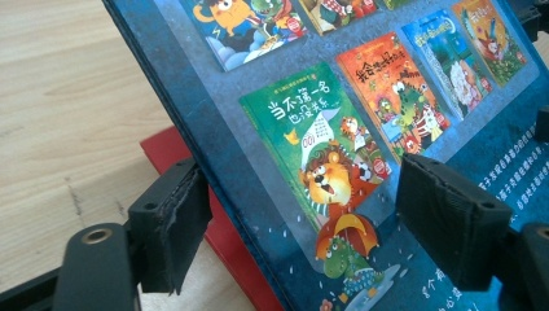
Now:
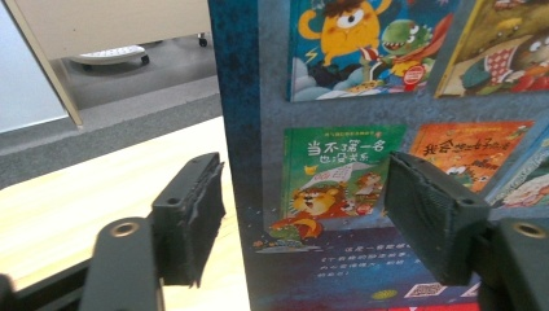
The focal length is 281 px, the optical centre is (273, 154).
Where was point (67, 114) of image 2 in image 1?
out of view
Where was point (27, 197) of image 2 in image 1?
out of view
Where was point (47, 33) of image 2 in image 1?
out of view
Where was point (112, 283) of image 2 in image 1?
on the gripper
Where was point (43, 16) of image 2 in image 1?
out of view
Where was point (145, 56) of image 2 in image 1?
out of view
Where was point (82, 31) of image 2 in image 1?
out of view
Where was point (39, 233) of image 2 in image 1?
out of view
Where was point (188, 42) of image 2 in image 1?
out of view
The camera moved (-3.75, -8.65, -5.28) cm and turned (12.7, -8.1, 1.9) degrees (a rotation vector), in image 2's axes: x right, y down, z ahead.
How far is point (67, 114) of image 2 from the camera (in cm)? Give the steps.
In image 1: out of view, so can't triangulate
Depth by eye ≈ 127.3 cm
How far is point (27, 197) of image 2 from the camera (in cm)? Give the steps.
In image 1: out of view, so can't triangulate
Depth by eye ≈ 32.6 cm
